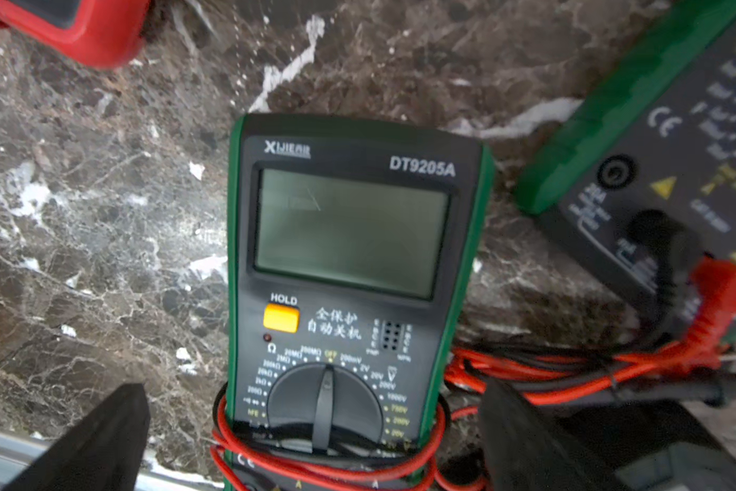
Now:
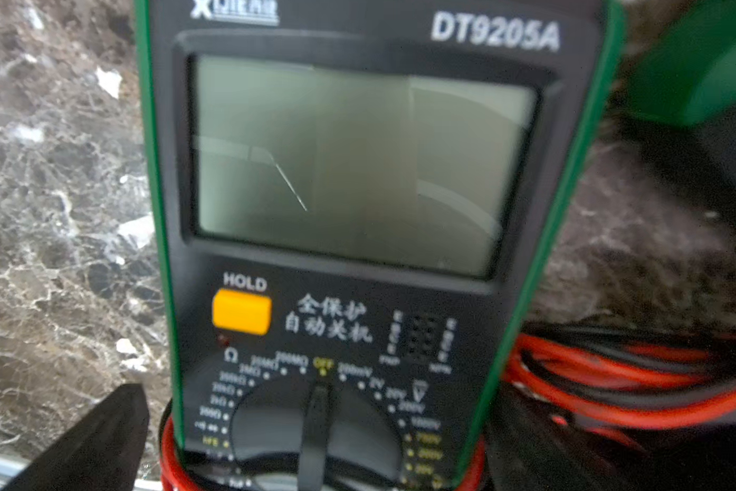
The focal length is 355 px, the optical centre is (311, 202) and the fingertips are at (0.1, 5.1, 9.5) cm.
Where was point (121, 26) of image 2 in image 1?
[208, 138]
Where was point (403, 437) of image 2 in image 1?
[383, 408]
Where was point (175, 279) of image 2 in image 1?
[240, 296]
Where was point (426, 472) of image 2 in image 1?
[399, 435]
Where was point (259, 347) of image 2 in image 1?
[290, 343]
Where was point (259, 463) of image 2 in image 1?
[285, 430]
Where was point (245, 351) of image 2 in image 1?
[281, 345]
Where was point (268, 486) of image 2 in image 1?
[290, 447]
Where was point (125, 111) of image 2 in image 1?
[205, 188]
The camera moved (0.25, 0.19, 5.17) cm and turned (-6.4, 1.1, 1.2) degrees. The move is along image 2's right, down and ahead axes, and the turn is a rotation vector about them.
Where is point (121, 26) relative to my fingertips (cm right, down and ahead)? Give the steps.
In image 1: (208, 138)
Lens distortion: small
With the camera's turn undone = (208, 138) rotated by (6.4, -1.1, -1.2) degrees = (196, 98)
Parallax in x = 196 - 121 = 75 px
Pixels from centre = 196 - 311 = -115 px
Depth = (focal length * move right - pixels from centre * move ahead) / parallax = (355 * 0.25 - (-115) * 5.17) / 75 = (88.75 - (-594.55)) / 75 = 683.3 / 75 = 9.1 cm
Right of the camera ≈ -4.9 cm
Down from the camera ≈ -4.2 cm
Offset = (right, down, depth) - fingertips = (-4.9, -4.2, 9.1) - (0.1, 5.1, 9.5) = (-5.0, -9.3, -0.4) cm
Would the fingertips close on that exact spot? no
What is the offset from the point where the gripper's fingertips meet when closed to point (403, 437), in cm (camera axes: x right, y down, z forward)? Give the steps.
In image 1: (383, 408)
Lens distortion: small
With the camera's turn undone = (383, 408) rotated by (6.4, -1.1, -1.2) degrees = (376, 356)
Parallax in y = 356 - 437 = -81 px
Pixels from centre = 356 - 202 = 154 px
Depth = (focal length * move down - pixels from centre * move ahead) / parallax = (355 * 0.19 - 154 * 5.17) / (-81) = (67.45 - 796.18) / (-81) = -728.73 / (-81) = 9.0 cm
Right of the camera ≈ 2.3 cm
Down from the camera ≈ 5.6 cm
Offset = (right, down, depth) - fingertips = (2.3, 5.6, 9.0) - (0.1, 5.1, 9.5) = (2.2, 0.5, -0.5) cm
Would the fingertips close on that exact spot? maybe
